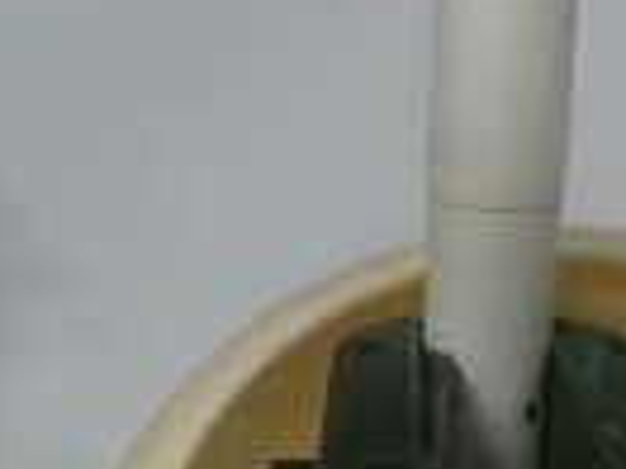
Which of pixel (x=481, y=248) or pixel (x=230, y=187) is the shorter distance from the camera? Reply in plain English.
Closer: pixel (x=481, y=248)
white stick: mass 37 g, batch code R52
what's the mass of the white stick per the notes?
37 g
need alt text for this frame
A white cylindrical stick held between dark gripper fingers above a cream round container.
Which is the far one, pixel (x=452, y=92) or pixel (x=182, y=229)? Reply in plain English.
Pixel (x=182, y=229) sits farther back.
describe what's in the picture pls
A close, slightly blurry view of dark gripper jaws around a white rod, with a rounded cream-rimmed container behind it and a plain greyish surface around.
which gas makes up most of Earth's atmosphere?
Nitrogen
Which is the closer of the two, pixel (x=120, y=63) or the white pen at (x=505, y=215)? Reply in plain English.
Looks like the white pen at (x=505, y=215).
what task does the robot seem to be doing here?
Putting a white stick in a round container, or taking it out
